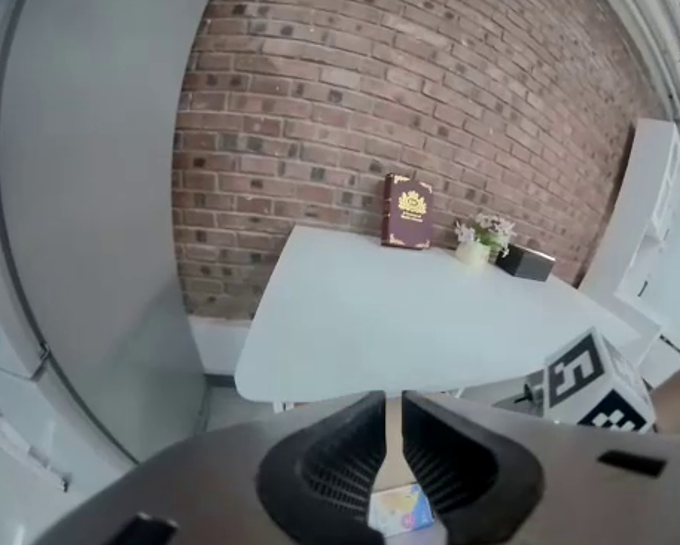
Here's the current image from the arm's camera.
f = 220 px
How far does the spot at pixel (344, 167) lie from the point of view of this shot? 67.7 cm.
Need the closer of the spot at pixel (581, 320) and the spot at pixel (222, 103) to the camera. The spot at pixel (581, 320).
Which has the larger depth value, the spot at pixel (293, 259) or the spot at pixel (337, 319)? The spot at pixel (293, 259).
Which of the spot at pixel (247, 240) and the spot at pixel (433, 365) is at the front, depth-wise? The spot at pixel (433, 365).
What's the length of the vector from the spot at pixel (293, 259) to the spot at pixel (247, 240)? 34.0 cm.
